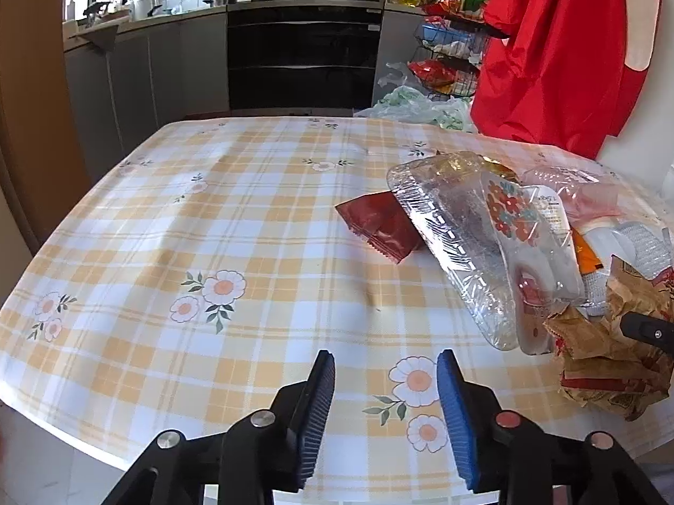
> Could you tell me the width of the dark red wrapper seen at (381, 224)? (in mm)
42 millimetres
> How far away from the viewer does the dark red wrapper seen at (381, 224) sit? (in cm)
26.1 centimetres
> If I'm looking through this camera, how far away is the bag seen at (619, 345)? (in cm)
17.5 centimetres
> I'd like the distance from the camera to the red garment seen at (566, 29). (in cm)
40.5 centimetres
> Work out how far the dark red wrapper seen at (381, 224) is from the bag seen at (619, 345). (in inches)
8.0 inches
